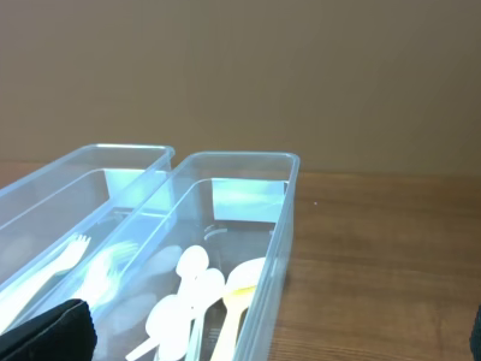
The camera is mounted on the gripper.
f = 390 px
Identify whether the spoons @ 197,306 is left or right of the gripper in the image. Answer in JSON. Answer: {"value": "left"}
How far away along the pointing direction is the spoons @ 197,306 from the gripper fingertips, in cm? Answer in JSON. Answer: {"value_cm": 20.0}
